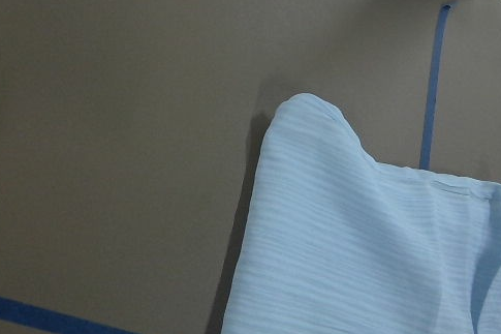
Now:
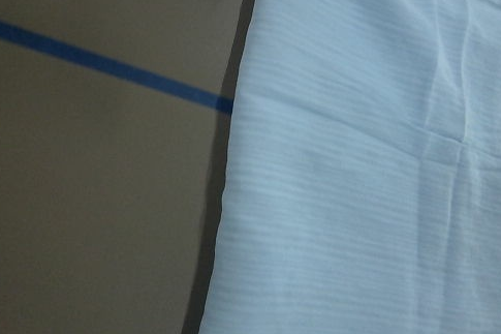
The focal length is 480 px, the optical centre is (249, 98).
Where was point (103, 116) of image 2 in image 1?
out of view
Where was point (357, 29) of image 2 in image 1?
[354, 256]
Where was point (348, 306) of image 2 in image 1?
out of view
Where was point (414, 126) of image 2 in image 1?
out of view
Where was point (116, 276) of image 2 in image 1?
out of view
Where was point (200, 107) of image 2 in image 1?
out of view
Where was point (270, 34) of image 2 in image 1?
[257, 278]
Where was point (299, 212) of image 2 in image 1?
out of view
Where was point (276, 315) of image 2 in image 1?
out of view
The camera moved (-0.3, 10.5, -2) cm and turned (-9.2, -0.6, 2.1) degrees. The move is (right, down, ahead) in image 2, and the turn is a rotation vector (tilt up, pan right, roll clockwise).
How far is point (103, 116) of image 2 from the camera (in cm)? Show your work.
In image 1: out of view, so can't triangulate
Depth by eye ≈ 27.5 cm
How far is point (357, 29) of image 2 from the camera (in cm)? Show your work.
In image 1: (354, 256)
Lens distortion: small
With the camera's turn undone = (354, 256) rotated by (9.2, 0.6, -2.1) degrees = (359, 171)
Shift in y = 171 - 29 = 142 px
Pixels from centre = 171 - 98 = 73 px
Depth = (focal length × move down - pixels from centre × move ahead) / shift = (480 × 10.5 - 73 × (-2)) / 142 = (5040 - (-146)) / 142 = 5186 / 142 = 36.5 cm
